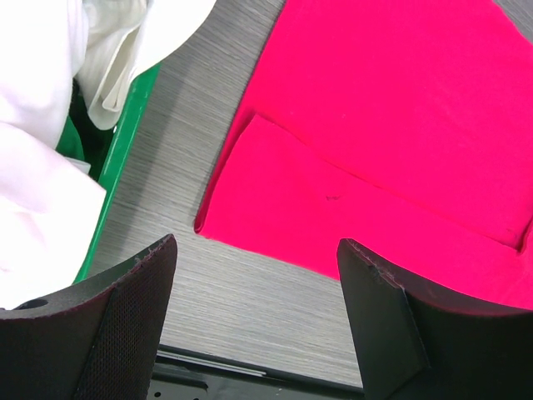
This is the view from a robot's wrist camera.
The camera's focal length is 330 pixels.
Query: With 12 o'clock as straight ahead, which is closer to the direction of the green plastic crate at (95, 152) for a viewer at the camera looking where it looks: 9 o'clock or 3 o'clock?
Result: 9 o'clock
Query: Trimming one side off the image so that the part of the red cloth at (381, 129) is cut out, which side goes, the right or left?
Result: right
